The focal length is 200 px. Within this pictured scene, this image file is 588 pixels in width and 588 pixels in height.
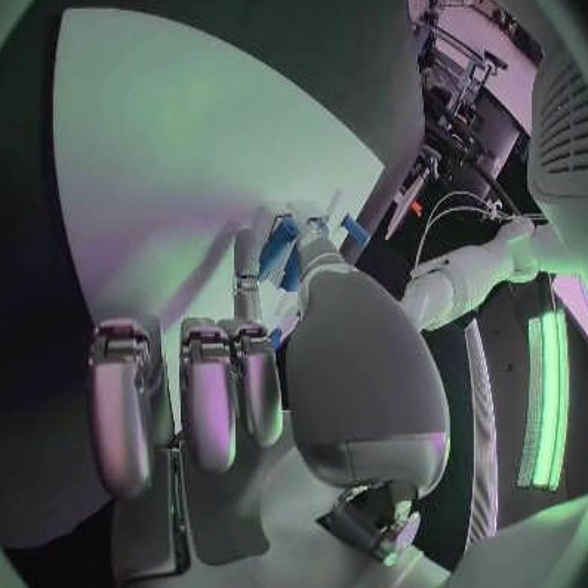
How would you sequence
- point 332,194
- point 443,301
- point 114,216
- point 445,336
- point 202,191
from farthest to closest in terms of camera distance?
1. point 445,336
2. point 443,301
3. point 332,194
4. point 202,191
5. point 114,216

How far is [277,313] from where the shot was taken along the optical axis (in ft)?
0.998

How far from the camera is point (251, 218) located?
128 mm

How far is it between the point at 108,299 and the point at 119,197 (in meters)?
0.043

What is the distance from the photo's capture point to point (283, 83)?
0.268 ft

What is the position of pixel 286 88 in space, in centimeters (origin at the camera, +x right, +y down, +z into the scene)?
(-0.2, -8.8, 8.5)

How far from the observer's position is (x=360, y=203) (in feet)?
1.018

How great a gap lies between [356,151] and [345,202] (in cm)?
6.6

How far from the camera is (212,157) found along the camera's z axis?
80 mm

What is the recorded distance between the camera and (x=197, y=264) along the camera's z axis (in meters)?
0.113

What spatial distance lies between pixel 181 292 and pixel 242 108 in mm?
92

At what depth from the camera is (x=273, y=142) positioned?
0.337 feet

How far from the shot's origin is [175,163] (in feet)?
0.220

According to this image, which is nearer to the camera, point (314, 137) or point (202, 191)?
point (202, 191)

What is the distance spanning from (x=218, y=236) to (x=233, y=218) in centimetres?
1.3

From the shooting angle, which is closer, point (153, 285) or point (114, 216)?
point (114, 216)

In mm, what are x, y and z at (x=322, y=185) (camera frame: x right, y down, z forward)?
(27, -80, 175)

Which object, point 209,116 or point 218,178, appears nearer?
point 209,116

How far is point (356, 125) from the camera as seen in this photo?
0.515 feet

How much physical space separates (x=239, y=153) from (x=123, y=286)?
79mm

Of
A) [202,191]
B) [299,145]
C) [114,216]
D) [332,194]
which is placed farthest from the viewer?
[332,194]

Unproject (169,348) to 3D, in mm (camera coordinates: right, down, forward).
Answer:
(-97, 34, 134)

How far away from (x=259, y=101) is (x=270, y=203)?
0.060 m
